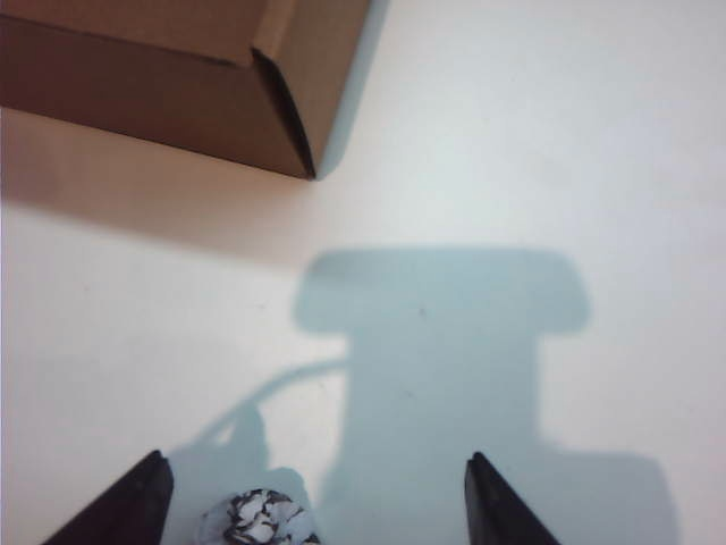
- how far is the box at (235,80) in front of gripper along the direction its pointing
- Roughly 48 millimeters.
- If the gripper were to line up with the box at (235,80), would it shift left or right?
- Left, judging by the image.
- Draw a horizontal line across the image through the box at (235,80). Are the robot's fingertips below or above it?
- The robot's fingertips appear below the box at (235,80) in the image.
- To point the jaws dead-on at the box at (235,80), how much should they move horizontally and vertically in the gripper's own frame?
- It's 20 millimeters left and 60 millimeters up in the gripper's frame.
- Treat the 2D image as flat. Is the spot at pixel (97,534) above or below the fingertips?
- In the 2D image, the spot at pixel (97,534) is below the fingertips.
